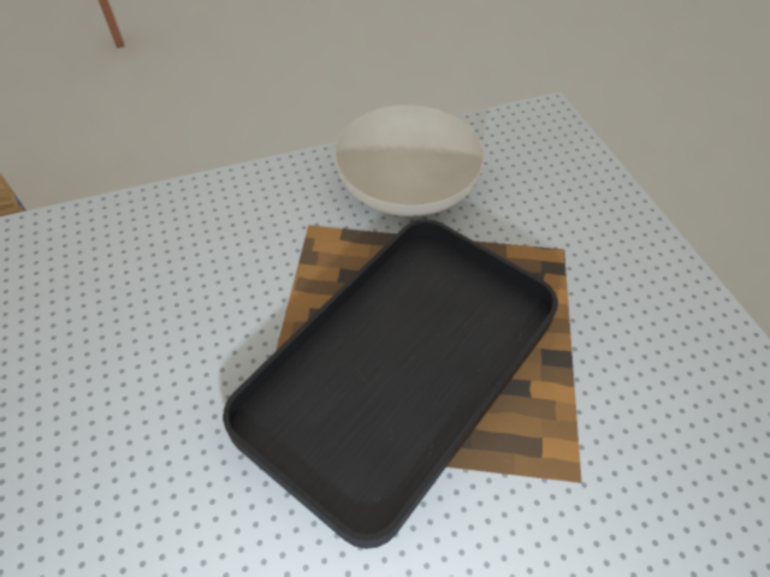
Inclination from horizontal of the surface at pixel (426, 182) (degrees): 0
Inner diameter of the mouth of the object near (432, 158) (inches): 8.3
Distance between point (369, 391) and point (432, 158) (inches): 16.1
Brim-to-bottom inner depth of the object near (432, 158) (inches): 2.1
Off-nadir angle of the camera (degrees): 36
